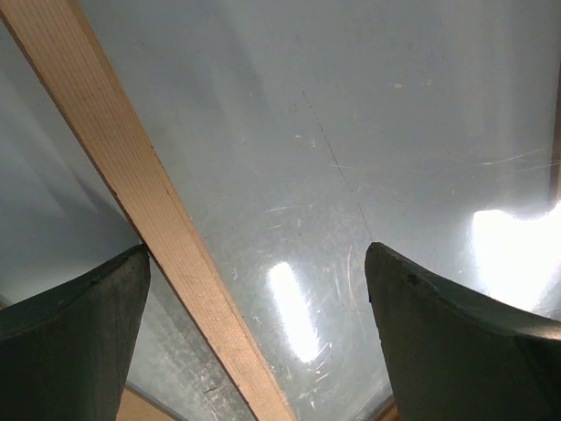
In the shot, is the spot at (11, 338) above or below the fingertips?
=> below
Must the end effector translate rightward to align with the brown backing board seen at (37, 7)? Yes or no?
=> no
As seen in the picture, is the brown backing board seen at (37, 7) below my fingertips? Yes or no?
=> no
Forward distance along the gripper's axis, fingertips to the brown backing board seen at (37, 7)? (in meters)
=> 0.023 m
